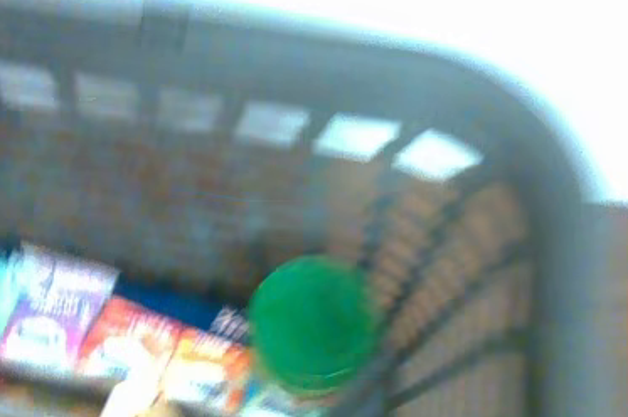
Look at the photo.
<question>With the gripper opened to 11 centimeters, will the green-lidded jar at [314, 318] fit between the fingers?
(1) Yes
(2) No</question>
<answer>1</answer>
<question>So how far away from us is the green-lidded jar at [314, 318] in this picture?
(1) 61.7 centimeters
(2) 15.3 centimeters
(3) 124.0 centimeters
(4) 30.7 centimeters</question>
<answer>4</answer>
